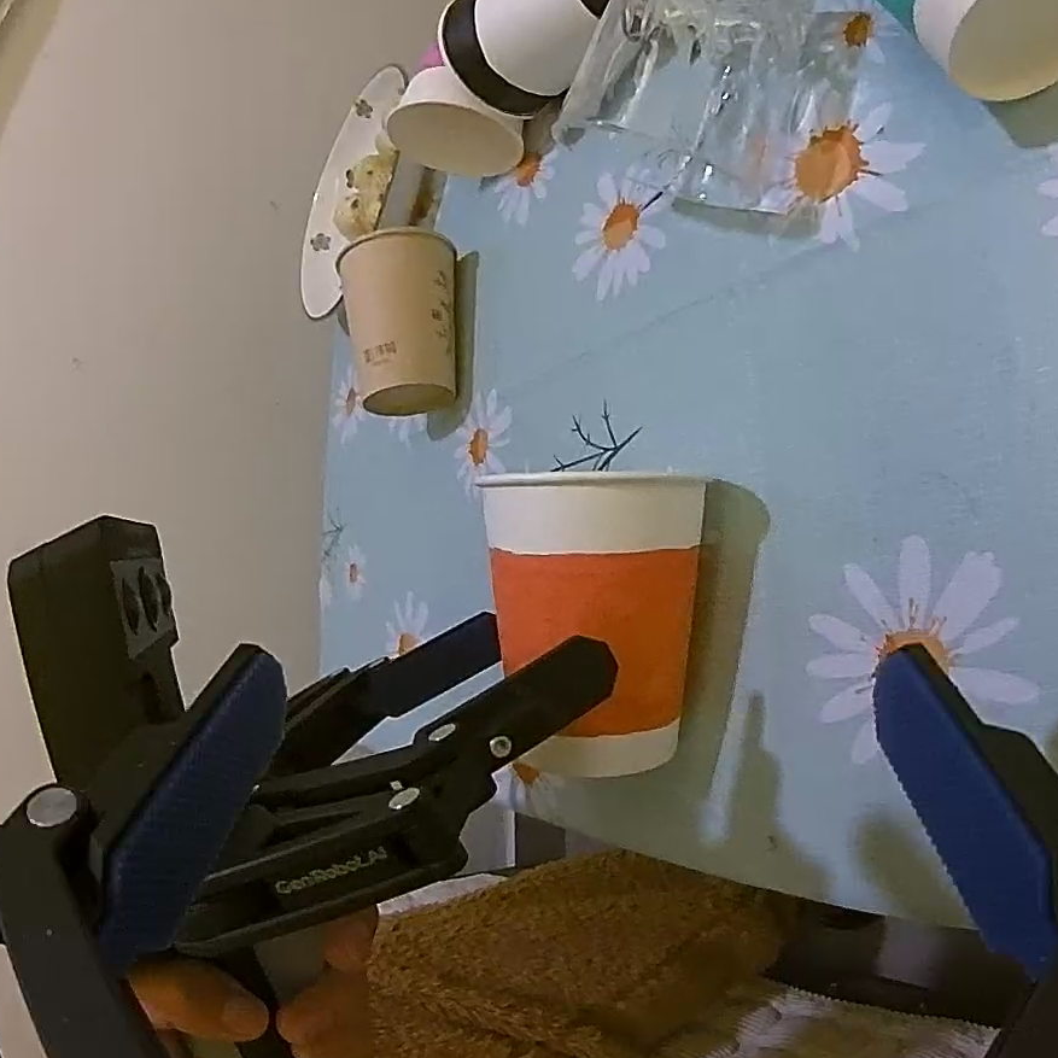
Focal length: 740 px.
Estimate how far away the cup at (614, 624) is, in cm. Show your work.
Physical span ≈ 5.8 cm
Edges: (498, 624), (691, 624)
Span in the image = 691 − 498 = 193 px
Depth = focal length × physical span / span in the image = 740 × 5.8 / 193 = 22.2 cm
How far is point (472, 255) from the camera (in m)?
0.41
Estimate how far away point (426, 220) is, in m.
0.47
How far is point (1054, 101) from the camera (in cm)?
15.2
